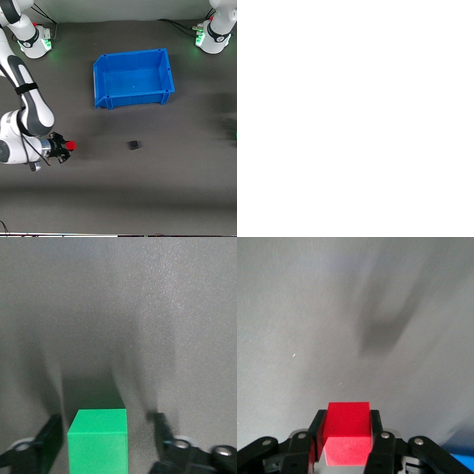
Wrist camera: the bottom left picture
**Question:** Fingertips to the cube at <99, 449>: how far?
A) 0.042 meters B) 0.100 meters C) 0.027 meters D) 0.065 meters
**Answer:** A

